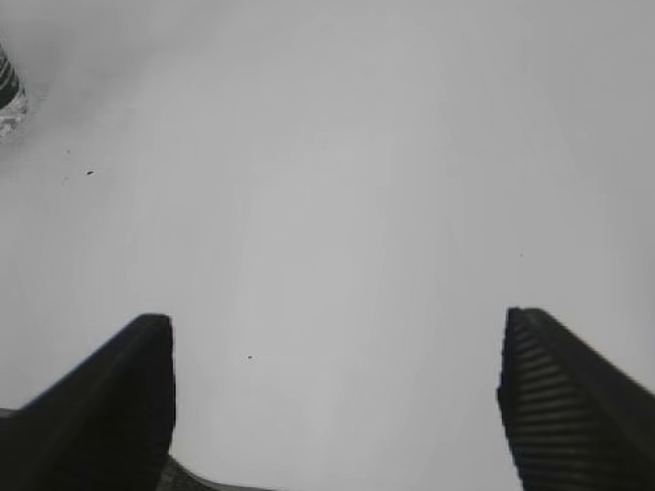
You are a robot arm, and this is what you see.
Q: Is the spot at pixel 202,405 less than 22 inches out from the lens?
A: yes
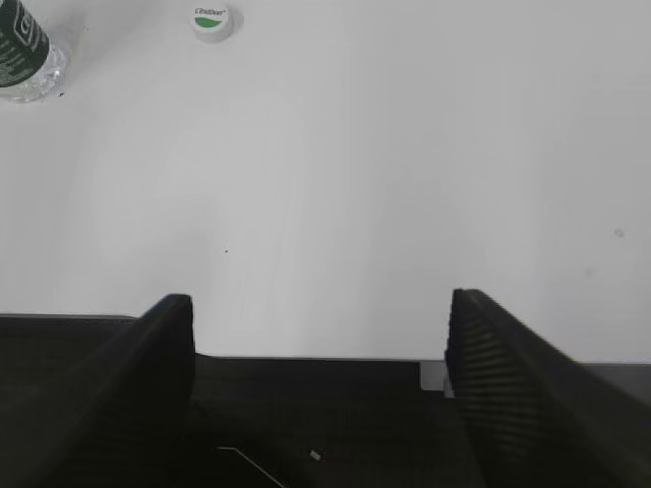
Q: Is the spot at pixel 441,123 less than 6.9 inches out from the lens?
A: no
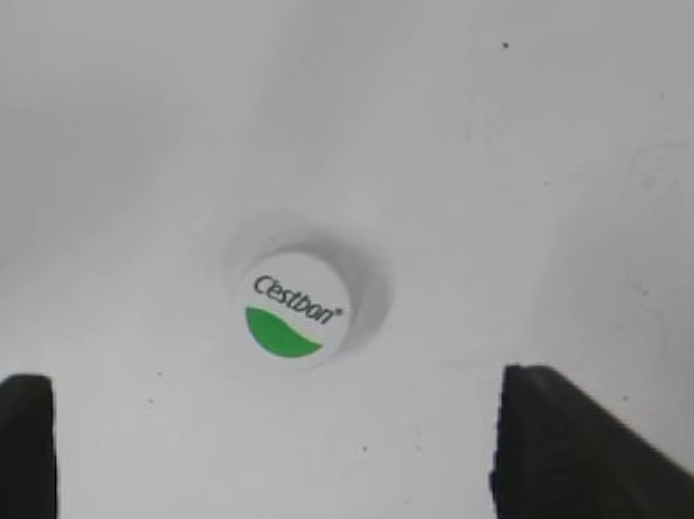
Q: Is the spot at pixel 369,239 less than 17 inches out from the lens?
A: yes
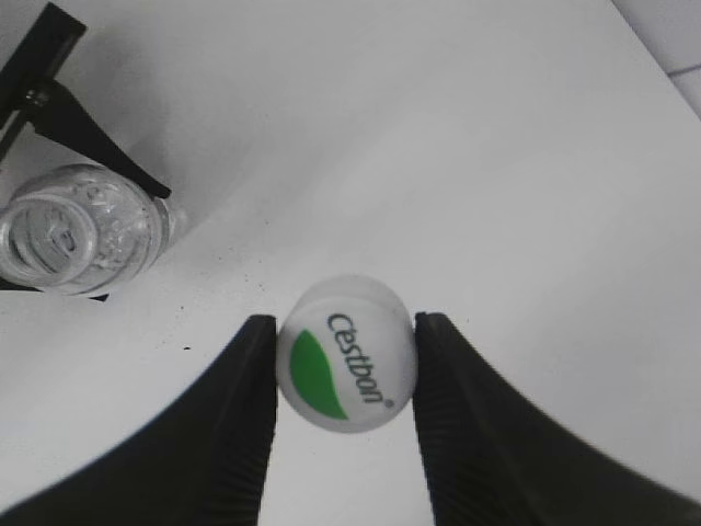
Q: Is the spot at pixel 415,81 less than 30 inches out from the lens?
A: yes
